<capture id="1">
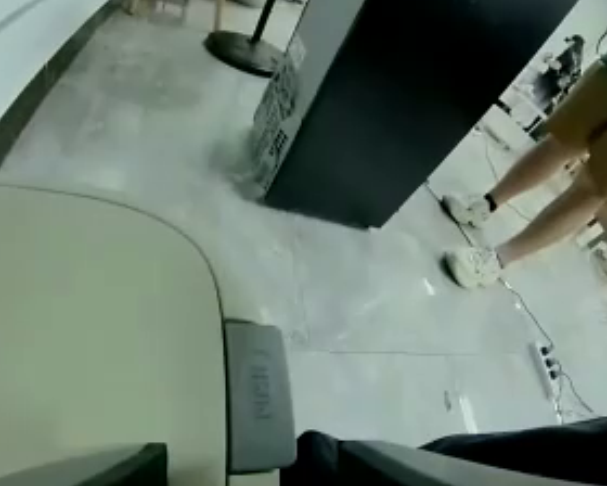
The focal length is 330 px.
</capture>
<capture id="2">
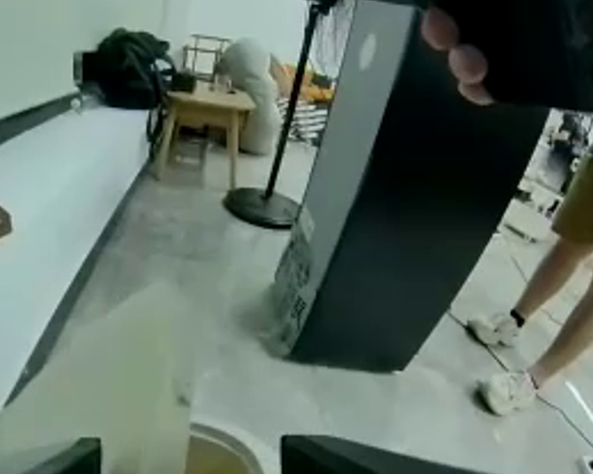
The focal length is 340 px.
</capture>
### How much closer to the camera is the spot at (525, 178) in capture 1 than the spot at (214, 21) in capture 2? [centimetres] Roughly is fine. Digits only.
193

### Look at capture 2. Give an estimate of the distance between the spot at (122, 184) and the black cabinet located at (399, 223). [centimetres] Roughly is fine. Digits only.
101

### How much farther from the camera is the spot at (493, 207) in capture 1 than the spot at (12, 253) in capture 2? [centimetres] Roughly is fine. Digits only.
89

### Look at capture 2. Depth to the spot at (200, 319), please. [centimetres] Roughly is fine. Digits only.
97

